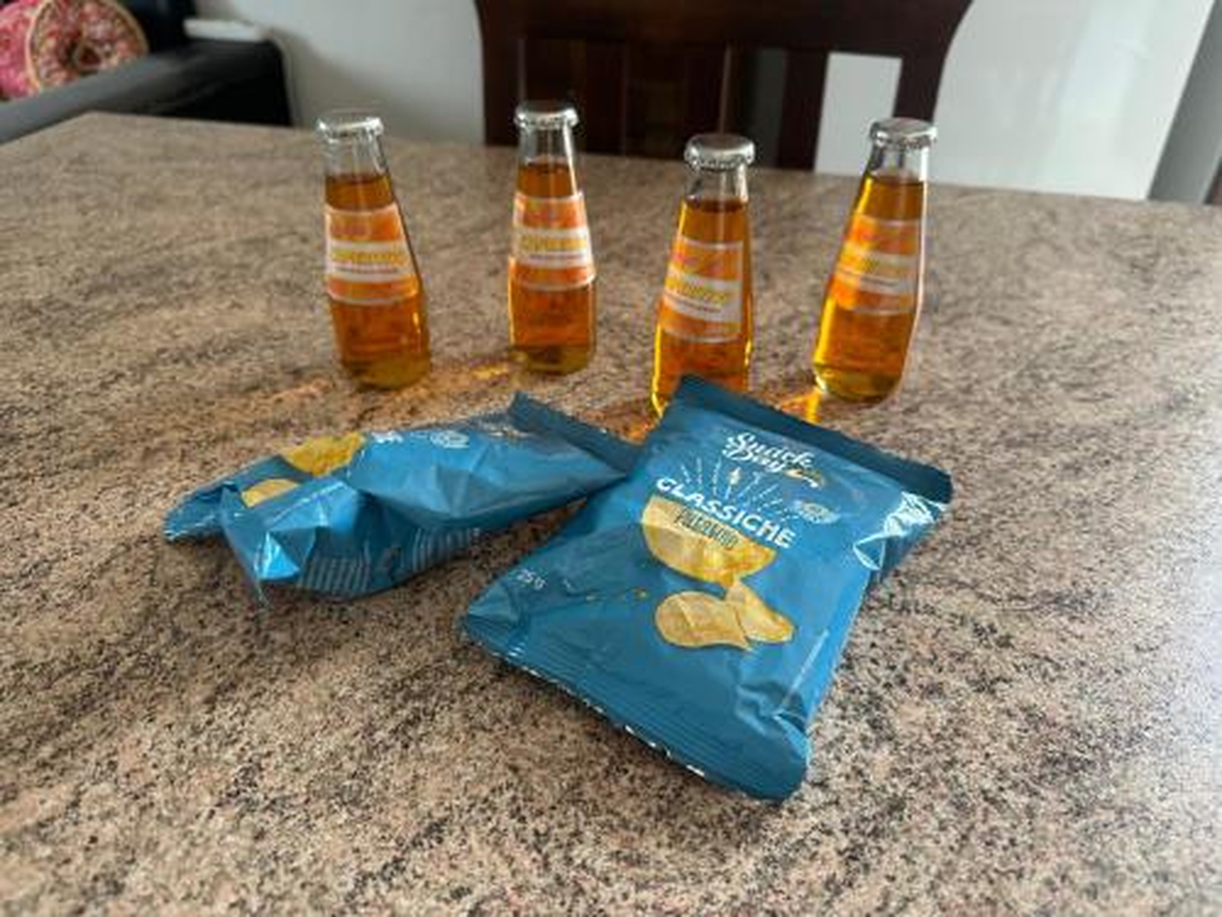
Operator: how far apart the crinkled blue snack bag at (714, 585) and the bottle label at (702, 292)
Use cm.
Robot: My estimate is 16.5 cm.
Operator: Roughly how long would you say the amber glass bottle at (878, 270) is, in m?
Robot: Probably 0.136 m.
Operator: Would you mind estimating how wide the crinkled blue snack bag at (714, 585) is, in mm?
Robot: It's about 129 mm across.
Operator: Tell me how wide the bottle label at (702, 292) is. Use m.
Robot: I'd say 0.046 m.
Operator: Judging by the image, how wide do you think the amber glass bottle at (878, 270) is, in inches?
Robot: About 1.6 in.
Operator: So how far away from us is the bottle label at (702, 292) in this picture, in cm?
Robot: It's roughly 59.1 cm from the lens.
